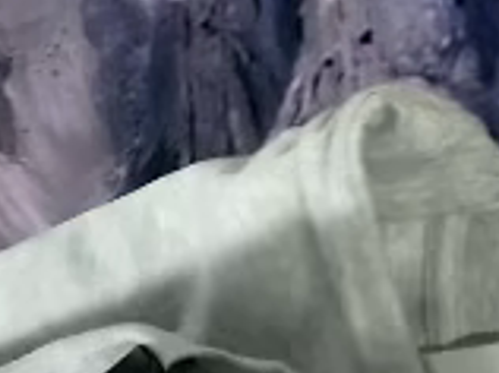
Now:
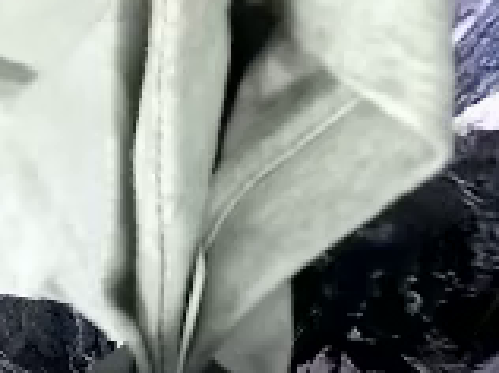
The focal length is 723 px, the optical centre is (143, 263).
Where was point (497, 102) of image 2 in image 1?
out of view
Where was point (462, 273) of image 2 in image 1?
out of view
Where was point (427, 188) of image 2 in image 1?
out of view
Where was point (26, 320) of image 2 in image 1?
out of view
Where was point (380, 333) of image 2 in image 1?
out of view
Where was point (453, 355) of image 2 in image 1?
out of view
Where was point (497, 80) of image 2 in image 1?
out of view
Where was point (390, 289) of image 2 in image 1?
out of view
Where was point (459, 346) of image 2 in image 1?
out of view
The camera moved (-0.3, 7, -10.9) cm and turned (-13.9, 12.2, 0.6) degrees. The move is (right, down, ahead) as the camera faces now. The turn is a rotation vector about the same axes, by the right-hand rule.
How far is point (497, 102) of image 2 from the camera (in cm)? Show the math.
Same point in image 1: out of view, so can't triangulate
Depth: about 31.8 cm
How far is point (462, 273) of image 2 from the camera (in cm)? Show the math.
Same point in image 1: out of view, so can't triangulate
Depth: about 35.3 cm
